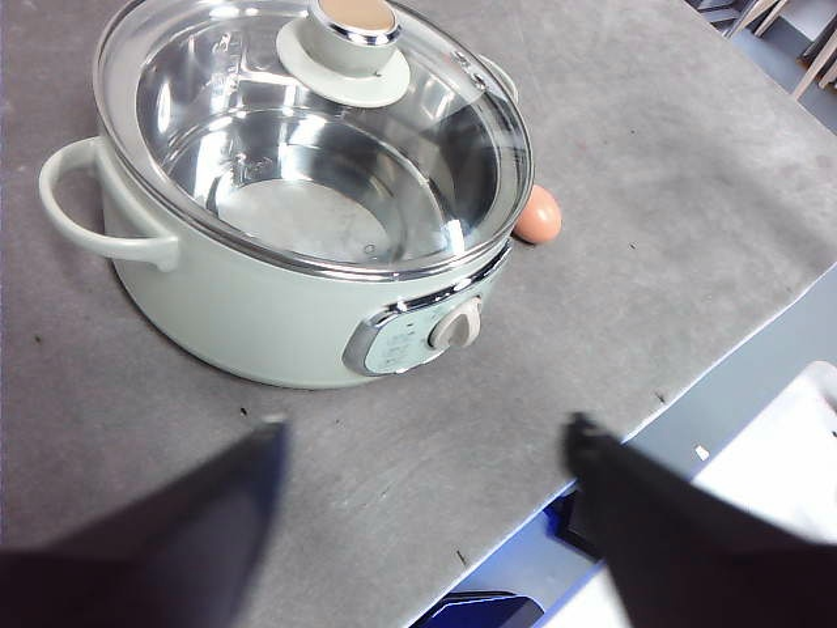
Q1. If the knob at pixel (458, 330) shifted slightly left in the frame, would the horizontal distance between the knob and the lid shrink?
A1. Yes

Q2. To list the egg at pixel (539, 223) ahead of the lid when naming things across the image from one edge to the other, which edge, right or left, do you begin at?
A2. Right

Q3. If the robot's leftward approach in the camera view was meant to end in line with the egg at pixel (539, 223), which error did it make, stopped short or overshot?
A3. Overshot

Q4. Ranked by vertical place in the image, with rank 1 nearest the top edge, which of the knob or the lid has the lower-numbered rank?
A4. The lid

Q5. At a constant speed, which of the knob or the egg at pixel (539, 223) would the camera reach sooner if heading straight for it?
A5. The knob

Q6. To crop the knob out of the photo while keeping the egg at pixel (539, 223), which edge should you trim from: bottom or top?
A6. Bottom

